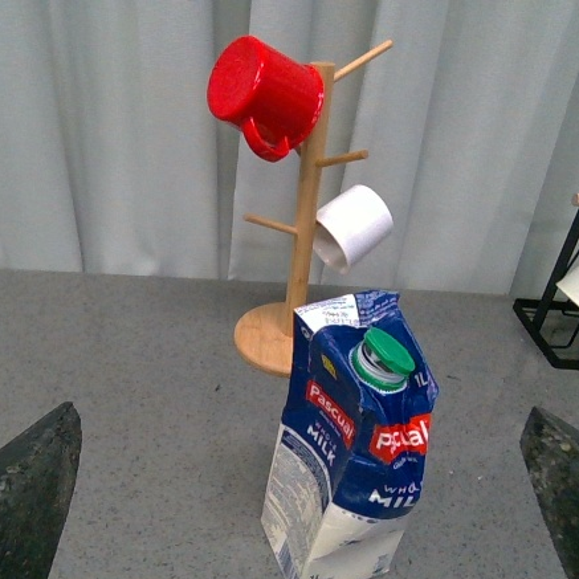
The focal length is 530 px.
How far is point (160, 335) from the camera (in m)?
0.592
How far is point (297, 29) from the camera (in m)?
0.544
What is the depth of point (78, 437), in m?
0.100
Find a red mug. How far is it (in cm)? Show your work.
Location: (268, 93)
Edge pixels: (211, 73), (313, 125)
Size in the image = √((313 - 211)² + (125 - 73)²) = 114 px
Actual size ≈ 9.0 cm
Depth = focal length × actual size / size in the image = 530 × 9.0 / 114 = 41.8 cm
